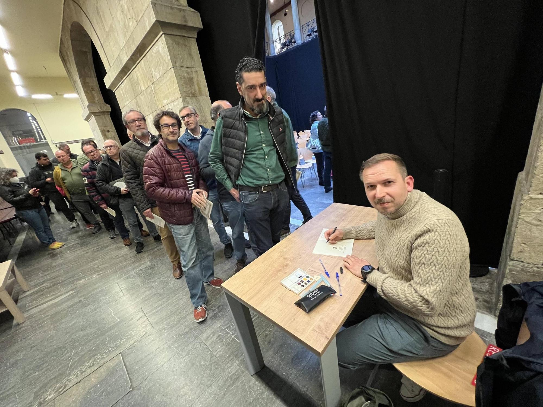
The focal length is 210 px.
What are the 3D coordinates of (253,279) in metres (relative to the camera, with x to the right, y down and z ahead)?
(-0.09, 0.39, 1.11)

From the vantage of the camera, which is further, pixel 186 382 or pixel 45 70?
pixel 45 70

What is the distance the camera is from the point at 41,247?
411 centimetres

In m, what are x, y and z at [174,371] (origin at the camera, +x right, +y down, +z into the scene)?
(-0.67, 1.16, 1.48)

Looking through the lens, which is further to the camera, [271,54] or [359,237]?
[271,54]

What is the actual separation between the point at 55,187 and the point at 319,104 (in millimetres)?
7353

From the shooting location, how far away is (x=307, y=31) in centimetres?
1162

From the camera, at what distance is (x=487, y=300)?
1.62m

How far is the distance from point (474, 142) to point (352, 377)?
72.8 inches

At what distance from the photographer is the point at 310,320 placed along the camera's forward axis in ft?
2.81

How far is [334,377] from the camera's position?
911mm

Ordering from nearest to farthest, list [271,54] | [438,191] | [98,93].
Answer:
[438,191] → [98,93] → [271,54]

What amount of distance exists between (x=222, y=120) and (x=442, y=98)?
5.53 ft

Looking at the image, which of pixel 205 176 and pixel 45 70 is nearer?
pixel 205 176

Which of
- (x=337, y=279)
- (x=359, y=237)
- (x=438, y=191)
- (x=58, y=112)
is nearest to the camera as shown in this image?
(x=337, y=279)

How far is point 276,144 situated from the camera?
1.71 m

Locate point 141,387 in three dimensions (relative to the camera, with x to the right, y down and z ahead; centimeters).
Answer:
(-86, 122, 142)

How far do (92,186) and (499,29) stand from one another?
14.7ft

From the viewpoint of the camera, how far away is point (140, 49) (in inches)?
126

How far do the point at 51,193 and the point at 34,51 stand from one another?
551cm

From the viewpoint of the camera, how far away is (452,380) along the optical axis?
2.71 feet

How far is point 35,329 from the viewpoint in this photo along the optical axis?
2.07 metres

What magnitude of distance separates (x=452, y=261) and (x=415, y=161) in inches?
53.9
